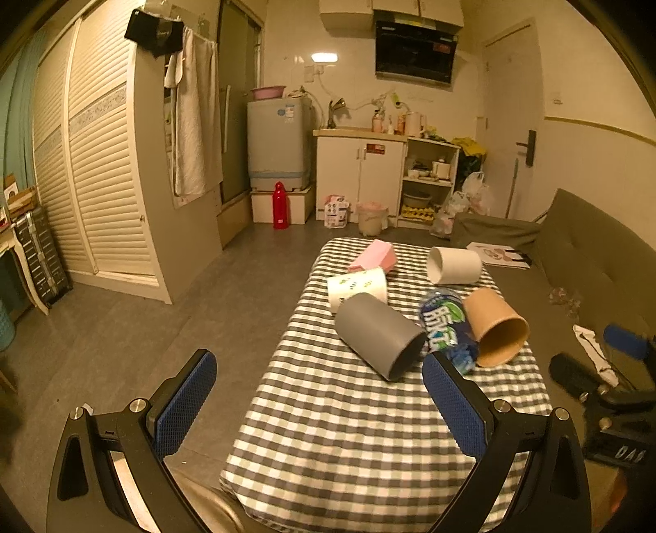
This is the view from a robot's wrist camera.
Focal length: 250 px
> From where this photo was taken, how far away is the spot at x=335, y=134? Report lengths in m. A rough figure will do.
1.77 m
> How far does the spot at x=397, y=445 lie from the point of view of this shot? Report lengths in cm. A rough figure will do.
20 cm
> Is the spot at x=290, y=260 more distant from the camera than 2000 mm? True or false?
false
